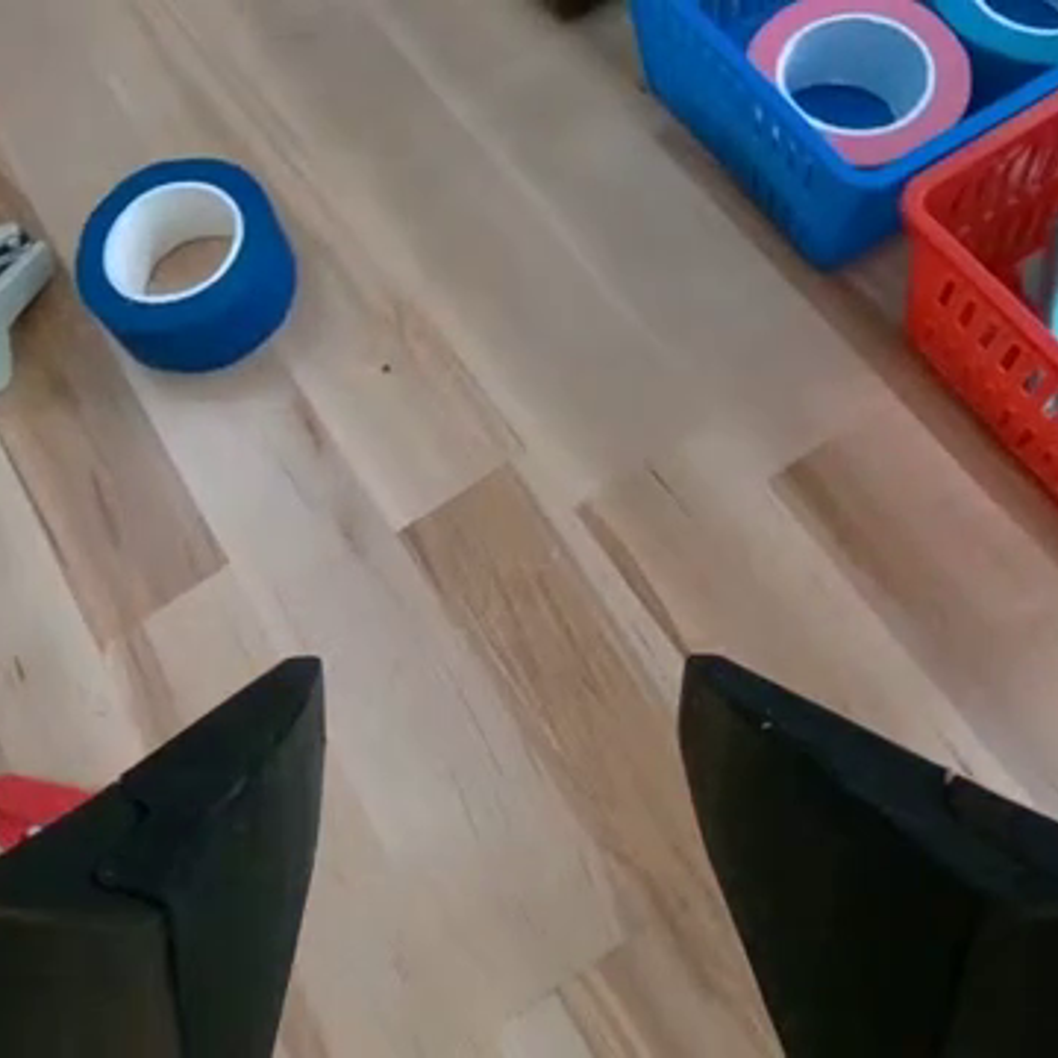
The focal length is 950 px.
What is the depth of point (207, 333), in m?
0.276
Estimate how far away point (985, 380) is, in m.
0.231
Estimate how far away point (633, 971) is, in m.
0.221
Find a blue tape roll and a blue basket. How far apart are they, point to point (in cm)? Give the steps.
Blue tape roll: pixel (195, 327), depth ≈ 27.3 cm
Blue basket: pixel (830, 201), depth ≈ 23.6 cm
Gap in the image plane ≈ 16.9 cm
Depth gap = 27.3 − 23.6 = 3.7 cm
Total distance = √(gap in the image plane² + depth gap²) = √(16.9² + 3.7²) = 17.3 cm
